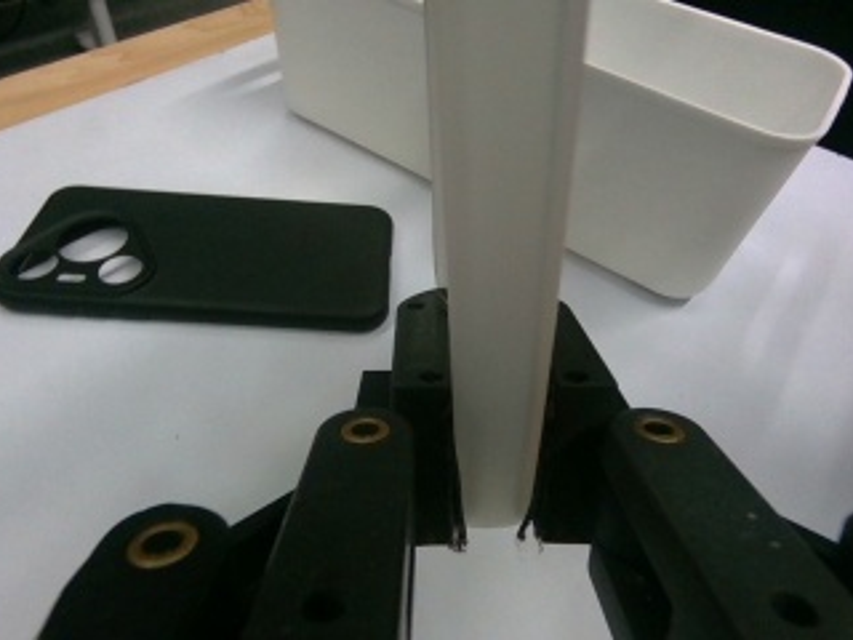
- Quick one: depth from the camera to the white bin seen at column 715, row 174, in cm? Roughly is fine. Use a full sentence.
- The white bin seen at column 715, row 174 has a depth from the camera of 23 cm.
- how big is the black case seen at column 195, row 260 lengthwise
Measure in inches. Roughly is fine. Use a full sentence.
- The estimated length of the black case seen at column 195, row 260 is 6 in.
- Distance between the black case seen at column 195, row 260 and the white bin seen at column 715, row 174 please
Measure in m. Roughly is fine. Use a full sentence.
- Measured in 3D, the distance from the black case seen at column 195, row 260 to the white bin seen at column 715, row 174 is 0.22 m.
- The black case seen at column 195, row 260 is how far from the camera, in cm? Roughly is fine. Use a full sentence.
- The black case seen at column 195, row 260 lies at roughly 25 cm from the camera.
